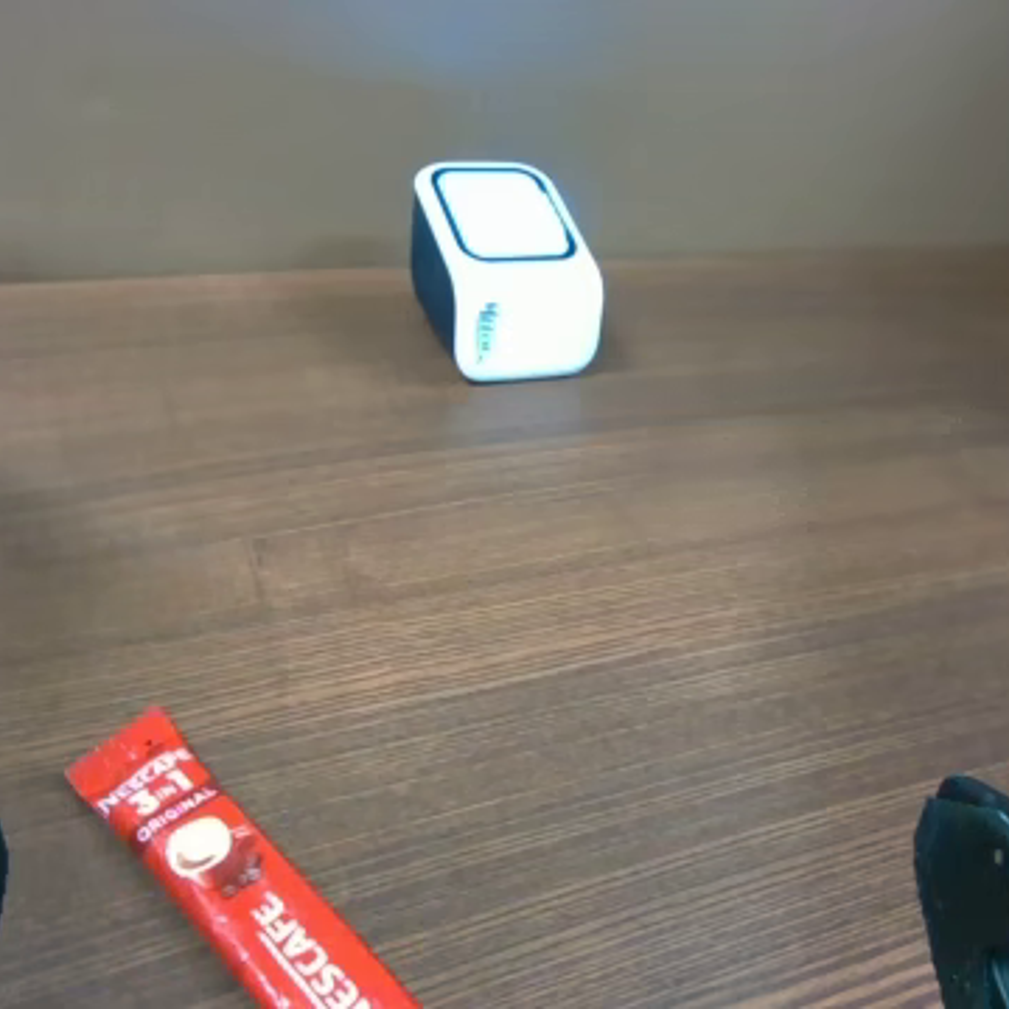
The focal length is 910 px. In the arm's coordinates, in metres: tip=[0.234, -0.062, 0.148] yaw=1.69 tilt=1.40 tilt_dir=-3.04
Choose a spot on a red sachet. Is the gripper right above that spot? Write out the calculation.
Red sachet: at (304, 962)
Where the gripper would land: below the picture
Error right in the picture ≈ -0.027 m
Error up in the picture ≈ 0.064 m
Picture right, in the arm's axes = (cos(yaw), sin(yaw)) = (cos(1.69), sin(1.69)) = (-0.119, 0.993)
Picture up, in the arm's axes = (-sin(yaw), cos(yaw)) = (-0.993, -0.119)
Move = error right × picture right + error up × picture up = -0.027 × (-0.119, 0.993) + 0.064 × (-0.993, -0.119) = (-0.060, -0.034) m
Goal = tip + move = (0.234, -0.062) + (-0.060, -0.034) = (0.174, -0.096) m
Length of the move = √((-0.060)² + (-0.034)²) = 0.069 m
Lined up (within 0.02 m)? 0.069 ≥ 0.02, so no
